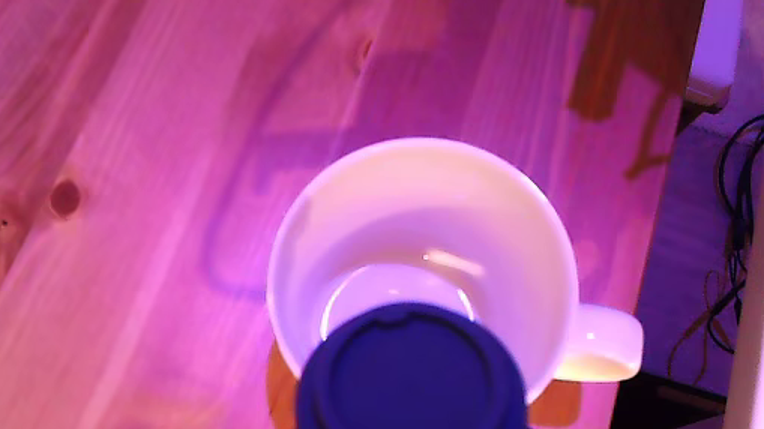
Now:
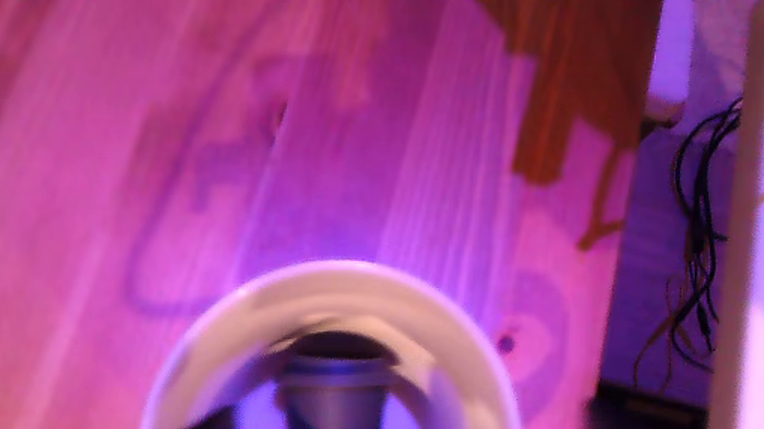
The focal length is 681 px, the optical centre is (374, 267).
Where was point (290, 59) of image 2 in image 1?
[375, 2]
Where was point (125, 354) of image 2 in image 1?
[229, 242]
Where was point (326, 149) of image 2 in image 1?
[404, 81]
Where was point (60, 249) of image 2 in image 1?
[177, 153]
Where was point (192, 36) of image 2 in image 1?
out of view
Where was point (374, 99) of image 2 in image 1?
[448, 41]
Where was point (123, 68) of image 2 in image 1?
[232, 5]
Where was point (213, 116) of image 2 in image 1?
[308, 49]
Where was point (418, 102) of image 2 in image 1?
[487, 45]
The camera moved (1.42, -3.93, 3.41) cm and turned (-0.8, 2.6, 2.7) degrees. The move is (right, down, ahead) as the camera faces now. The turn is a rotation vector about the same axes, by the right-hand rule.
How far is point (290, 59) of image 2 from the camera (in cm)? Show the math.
Match in image 1: (375, 2)
Lens distortion: small
With the camera's turn undone = (375, 2) rotated by (0.8, -2.6, -2.7) degrees = (331, -8)
Disparity in y = -8 - 59 = -67 px
Pixels from centre = -8 - 267 = -275 px
Depth = (focal length × move down - pixels from centre × move ahead) / disparity = (681 × (-3.93) - (-275) × 3.41) / (-67) = (-2676.33 - (-937.75)) / (-67) = -1738.58 / (-67) = 25.9 cm
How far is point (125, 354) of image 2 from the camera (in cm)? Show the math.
Match in image 1: (229, 242)
Lens distortion: small
With the camera's turn undone = (229, 242) rotated by (0.8, -2.6, -2.7) degrees = (195, 240)
Disparity in y = 240 - 354 = -114 px
Pixels from centre = 240 - 267 = -27 px
Depth = (focal length × move down - pixels from centre × move ahead) / disparity = (681 × (-3.93) - (-27) × 3.41) / (-114) = (-2676.33 - (-92.07)) / (-114) = -2584.26 / (-114) = 22.7 cm
